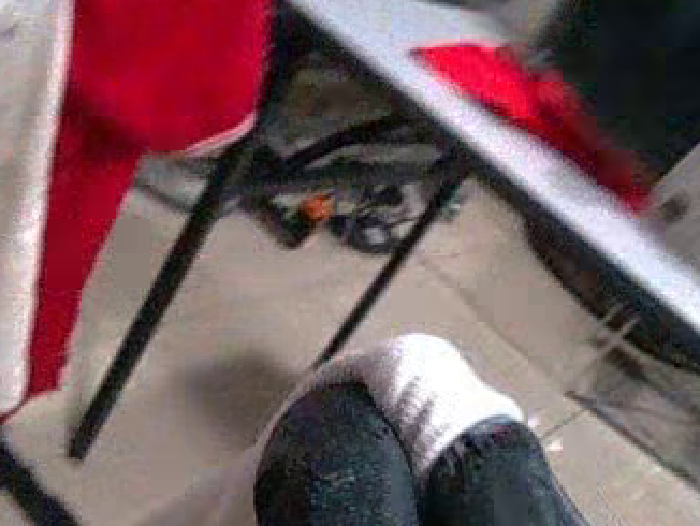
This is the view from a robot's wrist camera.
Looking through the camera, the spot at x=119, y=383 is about 99.4 centimeters away.
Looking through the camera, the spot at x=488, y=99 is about 83.3 centimeters away.
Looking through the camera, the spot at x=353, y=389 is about 8.4 centimeters away.
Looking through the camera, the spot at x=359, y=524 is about 6.4 centimeters away.
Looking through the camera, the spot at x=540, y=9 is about 18.1 centimeters away.
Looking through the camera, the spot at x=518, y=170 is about 73.5 centimeters away.
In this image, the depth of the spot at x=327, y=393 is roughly 8.2 centimeters.
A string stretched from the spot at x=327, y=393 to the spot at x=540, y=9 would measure 12.3 centimeters.
